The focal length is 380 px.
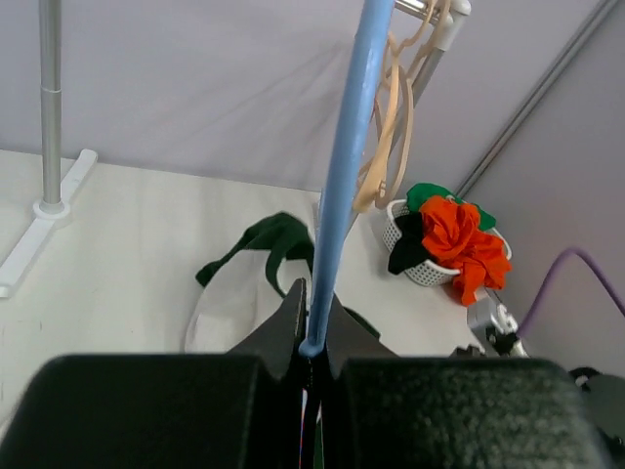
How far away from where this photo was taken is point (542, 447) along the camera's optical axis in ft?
0.10

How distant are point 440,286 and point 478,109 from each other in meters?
0.47

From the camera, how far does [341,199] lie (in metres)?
0.07

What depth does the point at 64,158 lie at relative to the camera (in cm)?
78.0

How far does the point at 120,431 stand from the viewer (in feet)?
0.10

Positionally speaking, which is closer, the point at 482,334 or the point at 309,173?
the point at 482,334

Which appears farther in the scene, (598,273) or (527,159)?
(527,159)

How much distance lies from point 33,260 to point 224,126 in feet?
1.45

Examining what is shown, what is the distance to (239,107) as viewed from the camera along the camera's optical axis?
811 mm

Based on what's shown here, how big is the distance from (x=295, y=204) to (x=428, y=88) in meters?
0.42

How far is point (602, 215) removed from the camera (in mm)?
854

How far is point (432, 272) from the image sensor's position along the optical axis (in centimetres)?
86.7

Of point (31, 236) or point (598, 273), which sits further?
point (598, 273)

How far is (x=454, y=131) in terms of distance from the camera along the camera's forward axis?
1028mm

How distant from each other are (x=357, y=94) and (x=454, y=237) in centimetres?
85.7

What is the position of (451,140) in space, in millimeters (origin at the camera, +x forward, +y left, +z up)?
(1050, -375, 269)

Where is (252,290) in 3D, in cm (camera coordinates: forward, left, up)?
(65.0, 10.8, -9.0)
